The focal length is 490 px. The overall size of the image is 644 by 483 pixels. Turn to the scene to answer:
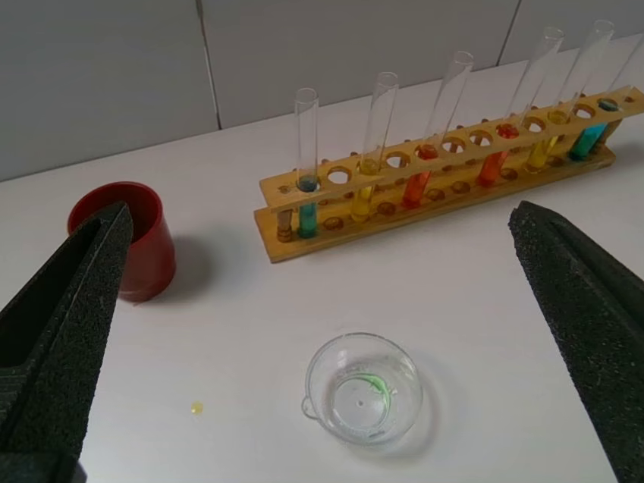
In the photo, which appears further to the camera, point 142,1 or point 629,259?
point 629,259

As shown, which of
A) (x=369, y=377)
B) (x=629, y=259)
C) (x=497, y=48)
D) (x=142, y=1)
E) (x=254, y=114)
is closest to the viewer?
(x=369, y=377)

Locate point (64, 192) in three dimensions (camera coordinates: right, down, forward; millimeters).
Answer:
(-291, -56, 530)

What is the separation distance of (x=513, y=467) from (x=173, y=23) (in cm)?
50.5

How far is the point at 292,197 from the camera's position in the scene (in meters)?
0.426

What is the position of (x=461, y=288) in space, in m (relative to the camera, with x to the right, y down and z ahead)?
(0.131, 0.044, 0.476)

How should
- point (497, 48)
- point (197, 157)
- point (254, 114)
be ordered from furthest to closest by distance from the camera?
1. point (497, 48)
2. point (254, 114)
3. point (197, 157)

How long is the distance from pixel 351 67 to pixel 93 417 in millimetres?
485

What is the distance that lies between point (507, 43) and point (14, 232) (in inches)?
26.17

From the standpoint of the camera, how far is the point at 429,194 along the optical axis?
53.3cm

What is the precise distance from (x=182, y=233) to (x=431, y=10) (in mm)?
397

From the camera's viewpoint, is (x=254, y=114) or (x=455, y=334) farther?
(x=254, y=114)

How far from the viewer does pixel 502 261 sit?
0.496m

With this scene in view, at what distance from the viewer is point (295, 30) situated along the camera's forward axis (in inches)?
21.47

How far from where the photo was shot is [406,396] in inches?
16.16

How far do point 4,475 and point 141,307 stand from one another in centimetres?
41.7

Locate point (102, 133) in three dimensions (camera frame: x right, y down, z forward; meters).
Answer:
(-0.261, -0.128, 0.558)

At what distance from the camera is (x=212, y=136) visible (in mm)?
591

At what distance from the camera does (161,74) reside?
52.7 centimetres

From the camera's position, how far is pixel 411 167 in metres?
0.452

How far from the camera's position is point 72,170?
0.550 metres

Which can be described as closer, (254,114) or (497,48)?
(254,114)

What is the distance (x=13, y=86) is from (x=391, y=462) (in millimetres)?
503
